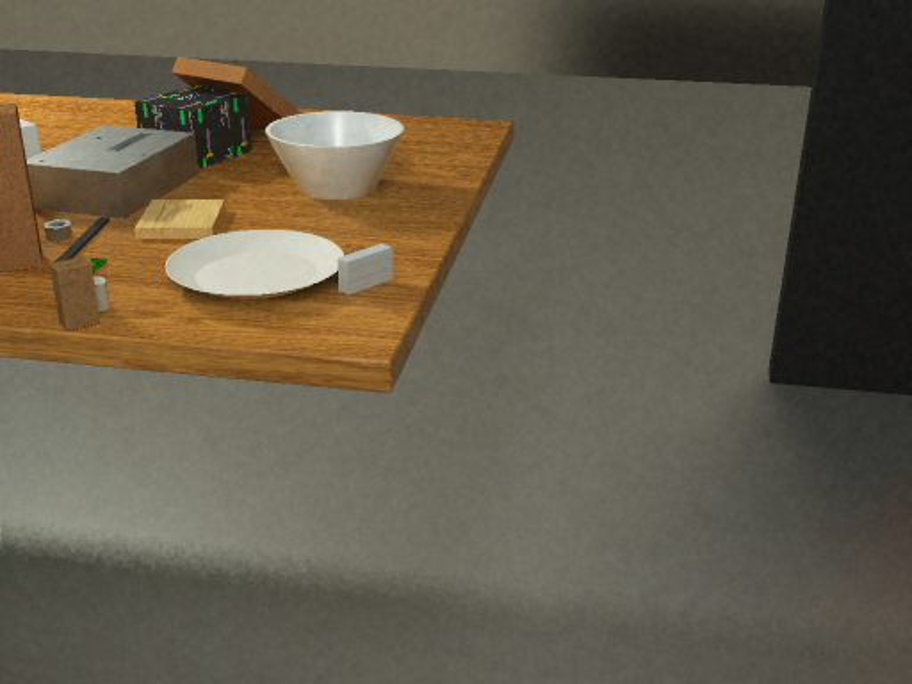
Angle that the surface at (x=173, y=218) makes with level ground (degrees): 4°
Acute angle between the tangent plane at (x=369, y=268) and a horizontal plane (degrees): 90°
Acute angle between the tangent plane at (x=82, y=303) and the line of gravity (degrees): 0°
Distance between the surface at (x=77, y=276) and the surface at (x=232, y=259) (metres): 0.191 m
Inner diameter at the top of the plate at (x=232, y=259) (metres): 0.166 m
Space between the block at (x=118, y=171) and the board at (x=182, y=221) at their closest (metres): 0.015 m
